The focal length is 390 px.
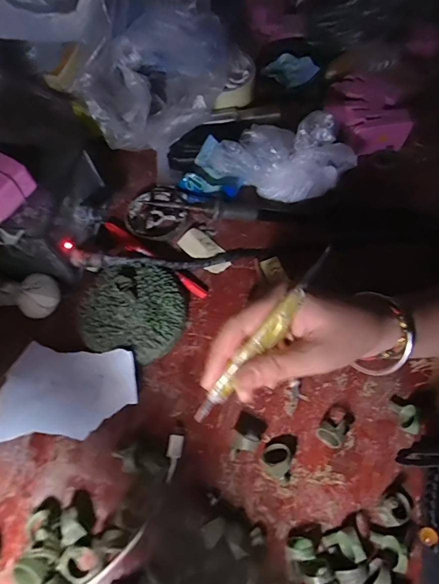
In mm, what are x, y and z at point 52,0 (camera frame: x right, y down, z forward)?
(-173, -304, 404)

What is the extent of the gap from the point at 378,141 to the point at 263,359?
359 mm

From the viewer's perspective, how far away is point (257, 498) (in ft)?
1.071

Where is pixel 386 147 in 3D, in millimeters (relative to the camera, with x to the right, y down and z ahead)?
(209, -181, 488)

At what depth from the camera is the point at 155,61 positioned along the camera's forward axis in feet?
1.535

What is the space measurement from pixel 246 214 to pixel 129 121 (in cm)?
17.8

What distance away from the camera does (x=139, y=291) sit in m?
0.382

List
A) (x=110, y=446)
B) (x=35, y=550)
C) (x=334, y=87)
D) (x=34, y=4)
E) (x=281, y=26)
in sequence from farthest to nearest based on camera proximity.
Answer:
(x=281, y=26) > (x=334, y=87) > (x=34, y=4) > (x=110, y=446) > (x=35, y=550)

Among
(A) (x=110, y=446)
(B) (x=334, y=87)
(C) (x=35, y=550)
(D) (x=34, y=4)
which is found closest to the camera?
(C) (x=35, y=550)

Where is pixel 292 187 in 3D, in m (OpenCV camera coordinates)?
(0.084, -0.120, 0.444)

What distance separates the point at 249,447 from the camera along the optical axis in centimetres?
32.3

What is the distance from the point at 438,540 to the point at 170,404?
0.729 ft

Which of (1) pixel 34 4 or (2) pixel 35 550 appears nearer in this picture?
(2) pixel 35 550

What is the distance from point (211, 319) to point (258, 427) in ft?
0.372

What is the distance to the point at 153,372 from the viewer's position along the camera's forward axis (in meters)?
0.372

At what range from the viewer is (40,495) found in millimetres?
327

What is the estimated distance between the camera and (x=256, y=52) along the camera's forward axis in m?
0.541

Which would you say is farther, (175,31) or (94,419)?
(175,31)

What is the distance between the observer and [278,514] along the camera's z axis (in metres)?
0.319

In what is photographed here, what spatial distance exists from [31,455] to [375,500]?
0.975 feet

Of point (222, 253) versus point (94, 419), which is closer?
point (94, 419)

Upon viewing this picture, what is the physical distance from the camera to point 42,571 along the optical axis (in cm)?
28.7

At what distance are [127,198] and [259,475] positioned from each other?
0.334m
